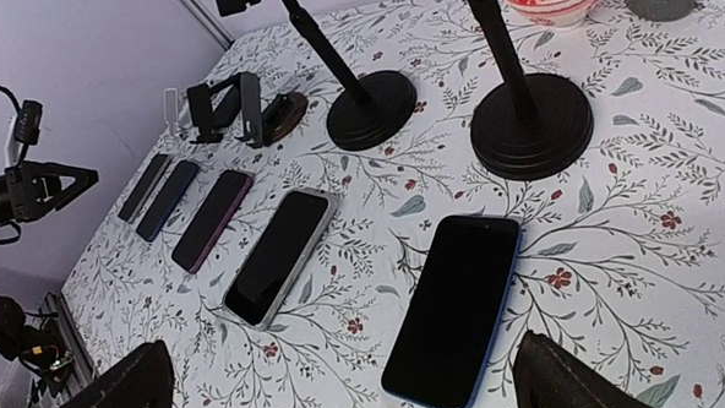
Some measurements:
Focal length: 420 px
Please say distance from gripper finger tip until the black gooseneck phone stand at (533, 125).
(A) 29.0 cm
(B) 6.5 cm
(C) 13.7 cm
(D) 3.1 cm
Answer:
A
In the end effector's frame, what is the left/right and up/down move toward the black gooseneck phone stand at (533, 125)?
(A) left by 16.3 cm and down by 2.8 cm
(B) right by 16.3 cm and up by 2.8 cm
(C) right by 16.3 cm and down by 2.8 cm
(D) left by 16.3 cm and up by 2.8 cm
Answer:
C
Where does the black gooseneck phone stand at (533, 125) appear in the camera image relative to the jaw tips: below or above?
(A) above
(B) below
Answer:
A
